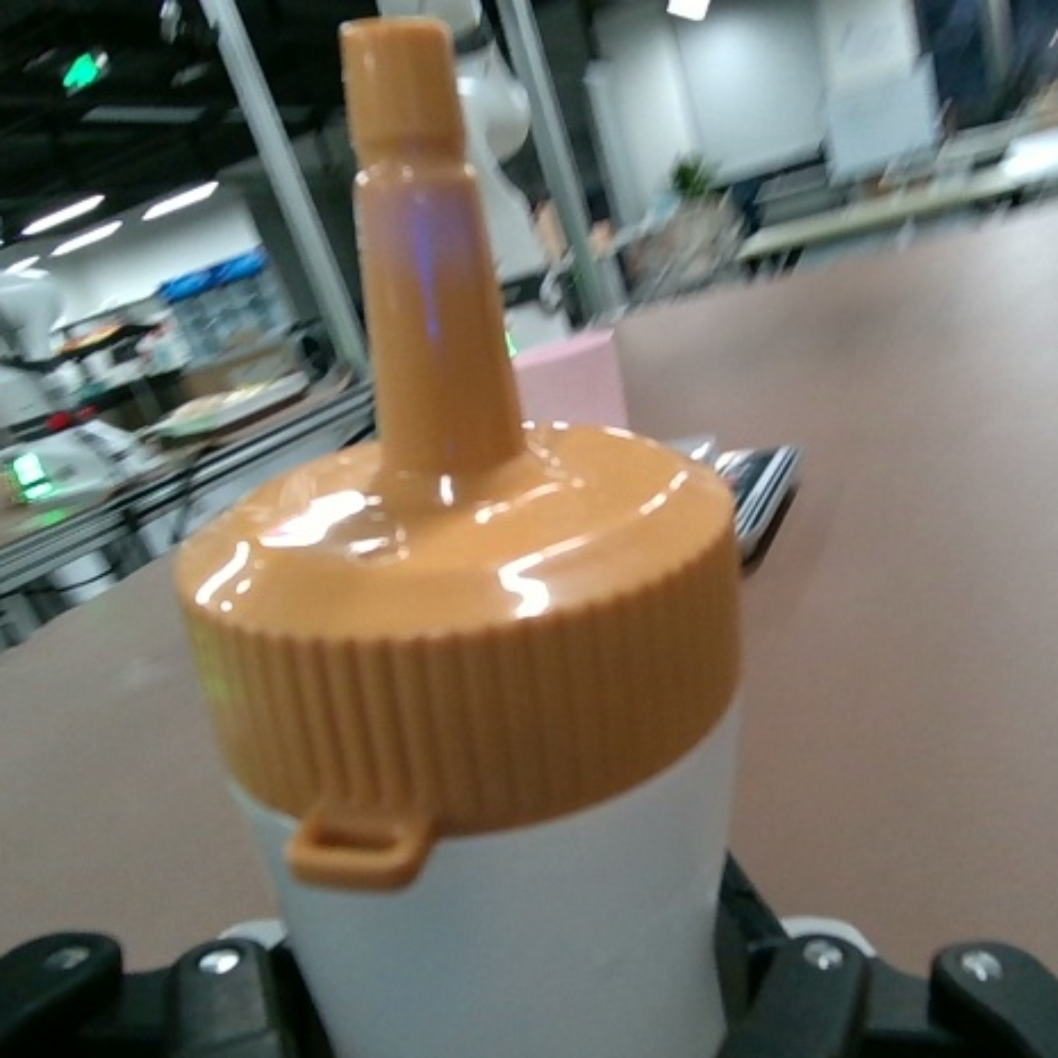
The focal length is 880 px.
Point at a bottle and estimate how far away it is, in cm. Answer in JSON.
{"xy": [497, 751], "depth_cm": 7.4}
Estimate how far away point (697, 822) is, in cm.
9.0
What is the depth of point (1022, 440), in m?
0.523
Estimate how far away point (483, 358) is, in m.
0.082
